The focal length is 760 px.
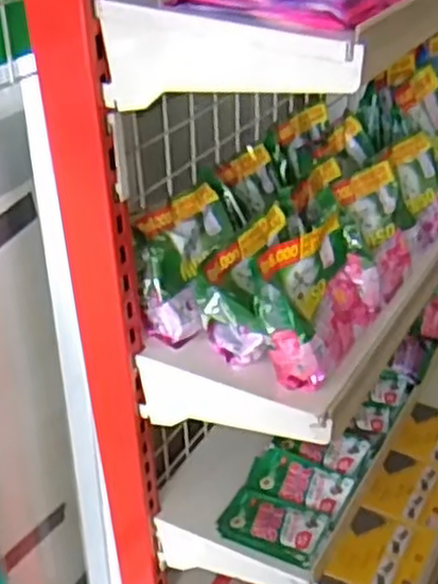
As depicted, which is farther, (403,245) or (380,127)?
(380,127)

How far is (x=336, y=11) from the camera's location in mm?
549

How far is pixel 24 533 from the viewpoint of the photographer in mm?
1156

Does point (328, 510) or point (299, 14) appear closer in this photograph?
point (299, 14)

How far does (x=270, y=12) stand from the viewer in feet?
1.90

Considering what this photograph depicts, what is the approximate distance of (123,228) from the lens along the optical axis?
74.7 centimetres

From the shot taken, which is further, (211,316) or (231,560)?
(231,560)

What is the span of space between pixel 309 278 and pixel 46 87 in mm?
299

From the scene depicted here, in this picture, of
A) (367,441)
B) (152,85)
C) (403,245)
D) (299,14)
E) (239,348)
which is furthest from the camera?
(367,441)

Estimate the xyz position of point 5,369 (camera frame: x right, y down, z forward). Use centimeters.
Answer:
(-27.0, 10.0, 99.2)

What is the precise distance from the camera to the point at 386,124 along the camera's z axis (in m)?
1.09

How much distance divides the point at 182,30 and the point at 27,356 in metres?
0.53

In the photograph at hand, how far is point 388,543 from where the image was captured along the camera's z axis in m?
1.15

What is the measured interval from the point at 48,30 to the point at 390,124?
22.76 inches

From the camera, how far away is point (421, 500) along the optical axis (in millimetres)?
1226

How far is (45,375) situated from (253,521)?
1.125 feet

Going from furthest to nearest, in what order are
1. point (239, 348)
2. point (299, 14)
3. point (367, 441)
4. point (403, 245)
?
point (367, 441) > point (403, 245) > point (239, 348) > point (299, 14)

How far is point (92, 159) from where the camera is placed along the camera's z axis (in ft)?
2.28

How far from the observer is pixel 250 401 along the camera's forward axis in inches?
31.03

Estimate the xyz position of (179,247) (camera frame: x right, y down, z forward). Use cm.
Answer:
(-4.1, -4.7, 83.1)

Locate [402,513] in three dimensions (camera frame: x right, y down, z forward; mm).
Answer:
(296, 358, 1193)

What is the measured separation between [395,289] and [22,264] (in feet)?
1.44

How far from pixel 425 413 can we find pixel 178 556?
23.87 inches
